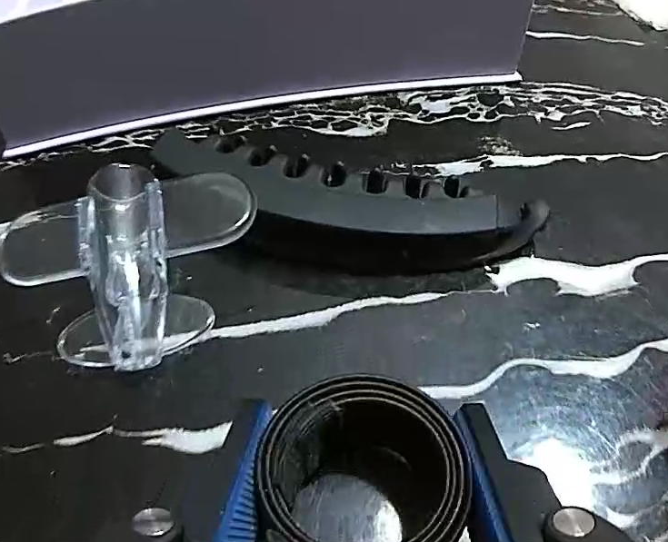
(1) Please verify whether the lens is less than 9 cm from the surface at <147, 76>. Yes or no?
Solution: No
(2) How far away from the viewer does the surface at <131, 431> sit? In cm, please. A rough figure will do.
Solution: 13
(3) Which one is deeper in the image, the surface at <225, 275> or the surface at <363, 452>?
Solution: surface at <225, 275>
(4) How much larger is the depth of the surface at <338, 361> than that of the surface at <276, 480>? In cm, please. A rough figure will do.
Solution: 5
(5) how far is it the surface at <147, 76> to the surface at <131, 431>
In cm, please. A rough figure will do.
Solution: 13
